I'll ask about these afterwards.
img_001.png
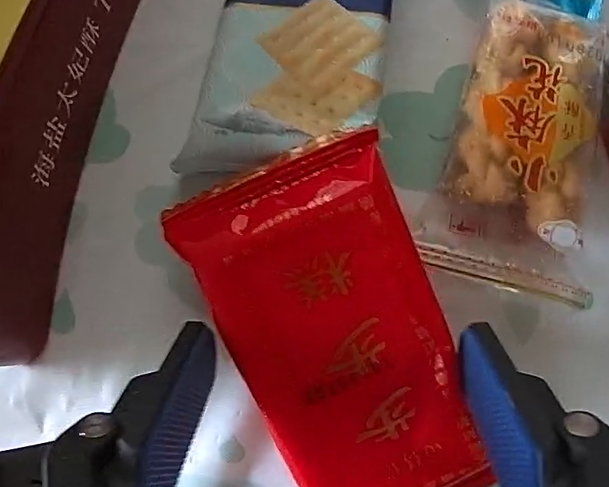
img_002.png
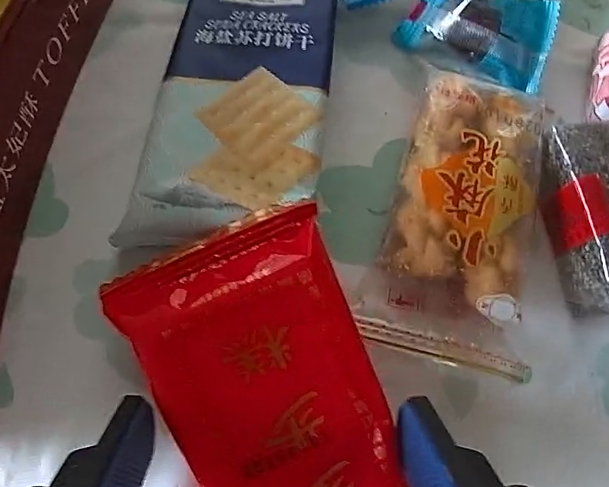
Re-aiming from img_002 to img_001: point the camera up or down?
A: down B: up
A
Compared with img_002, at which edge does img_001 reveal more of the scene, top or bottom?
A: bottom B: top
A
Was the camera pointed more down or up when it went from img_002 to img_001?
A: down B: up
A
